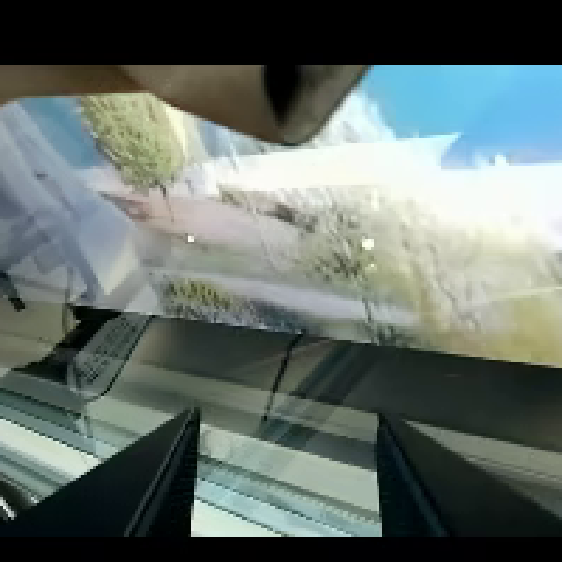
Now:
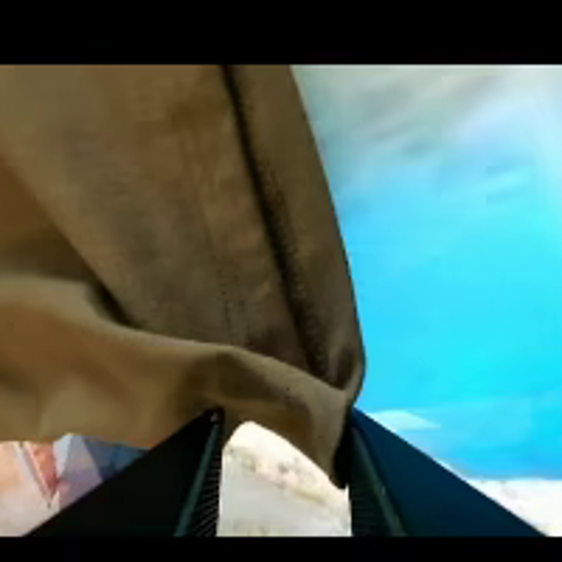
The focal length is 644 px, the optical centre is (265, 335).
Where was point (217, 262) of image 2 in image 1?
out of view
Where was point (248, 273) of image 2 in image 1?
out of view
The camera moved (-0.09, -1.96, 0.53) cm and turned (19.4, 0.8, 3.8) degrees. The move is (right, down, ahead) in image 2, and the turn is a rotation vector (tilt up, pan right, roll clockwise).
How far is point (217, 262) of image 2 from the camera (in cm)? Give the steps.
In image 1: out of view, so can't triangulate
Estimated depth ≈ 15.5 cm
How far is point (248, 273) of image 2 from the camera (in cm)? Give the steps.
In image 1: out of view, so can't triangulate
Estimated depth ≈ 15.2 cm
